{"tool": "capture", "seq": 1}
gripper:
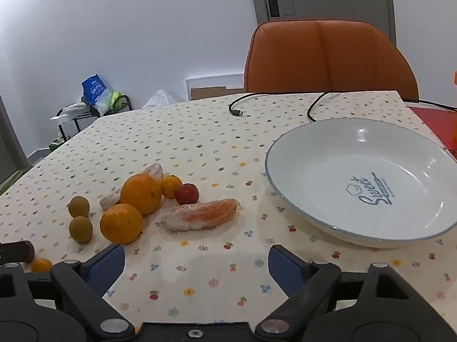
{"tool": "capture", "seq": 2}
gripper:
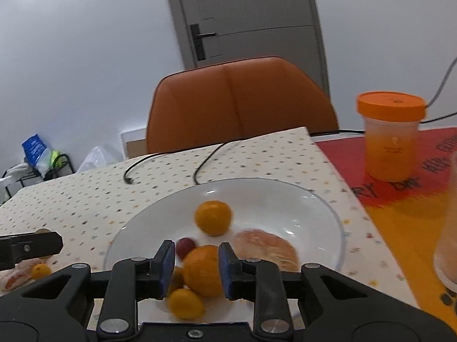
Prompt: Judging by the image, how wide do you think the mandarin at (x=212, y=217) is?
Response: 3.8 centimeters

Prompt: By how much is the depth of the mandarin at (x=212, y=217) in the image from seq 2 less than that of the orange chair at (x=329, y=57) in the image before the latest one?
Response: 32.9 centimeters

